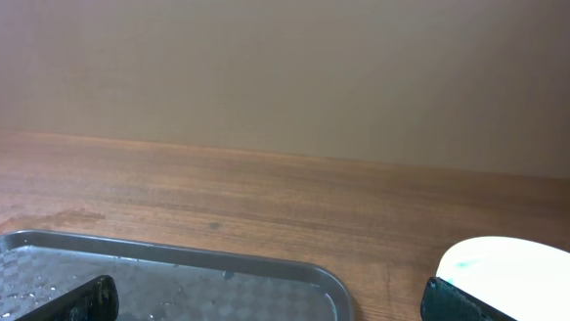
How much up-down offset separates the dark tray @ (210, 301) from the TCP's approach line in the tool frame?

16.7 cm down

If I'm looking through this camera, how far away is the dark tray @ (210, 301)?

Around 30.5 cm

